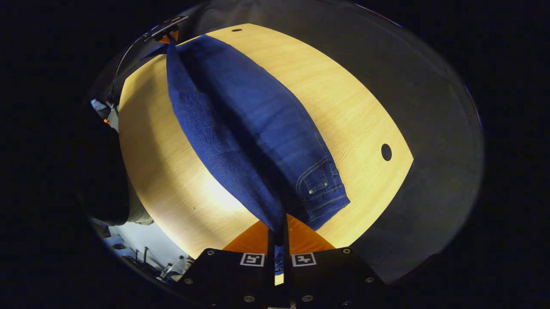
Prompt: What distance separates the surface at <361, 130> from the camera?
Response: 11.5 inches.

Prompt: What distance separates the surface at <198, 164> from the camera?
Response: 9.2 inches.

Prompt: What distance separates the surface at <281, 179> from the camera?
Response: 8.7 inches.

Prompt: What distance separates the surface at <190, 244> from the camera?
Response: 7.8 inches.

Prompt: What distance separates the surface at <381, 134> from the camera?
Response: 12.0 inches.

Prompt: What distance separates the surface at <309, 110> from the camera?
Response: 10.9 inches.

